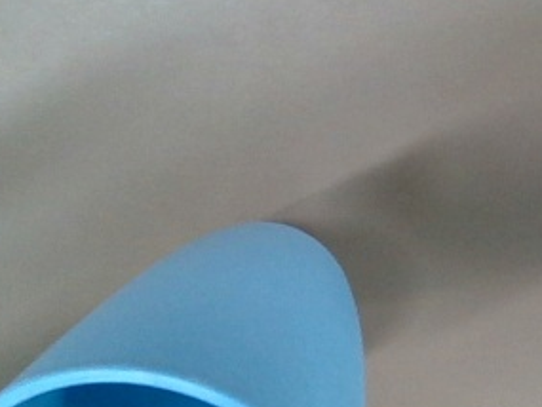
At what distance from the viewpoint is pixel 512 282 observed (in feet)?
1.208

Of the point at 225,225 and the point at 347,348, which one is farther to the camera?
the point at 225,225

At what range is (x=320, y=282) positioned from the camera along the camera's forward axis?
0.627 feet

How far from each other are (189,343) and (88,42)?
267 millimetres

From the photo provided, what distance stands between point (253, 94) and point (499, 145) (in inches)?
4.77

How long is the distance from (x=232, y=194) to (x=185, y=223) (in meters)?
0.030

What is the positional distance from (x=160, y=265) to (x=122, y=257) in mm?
238

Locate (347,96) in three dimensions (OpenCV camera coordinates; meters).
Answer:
(0.037, -0.051, 0.354)

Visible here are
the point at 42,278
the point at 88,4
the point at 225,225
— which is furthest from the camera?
the point at 42,278

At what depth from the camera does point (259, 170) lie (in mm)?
374

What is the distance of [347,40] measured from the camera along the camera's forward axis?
34.5 cm

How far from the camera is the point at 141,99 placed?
14.71 inches

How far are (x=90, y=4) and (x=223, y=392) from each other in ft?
0.924

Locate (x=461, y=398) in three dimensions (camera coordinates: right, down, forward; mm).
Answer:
(105, 109, 396)

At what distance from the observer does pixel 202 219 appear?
389mm

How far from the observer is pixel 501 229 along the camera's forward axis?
14.18 inches

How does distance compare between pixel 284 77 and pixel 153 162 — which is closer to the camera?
pixel 284 77

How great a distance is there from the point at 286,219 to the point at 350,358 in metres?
0.212

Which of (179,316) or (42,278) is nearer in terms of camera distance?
(179,316)

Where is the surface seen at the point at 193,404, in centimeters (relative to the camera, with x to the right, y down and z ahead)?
(-2.2, 5.8, 21.9)

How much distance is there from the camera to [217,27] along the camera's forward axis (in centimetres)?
35.5

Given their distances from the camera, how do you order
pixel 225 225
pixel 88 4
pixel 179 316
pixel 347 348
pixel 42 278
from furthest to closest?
pixel 42 278 → pixel 225 225 → pixel 88 4 → pixel 347 348 → pixel 179 316

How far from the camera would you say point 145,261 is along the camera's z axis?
40.2cm
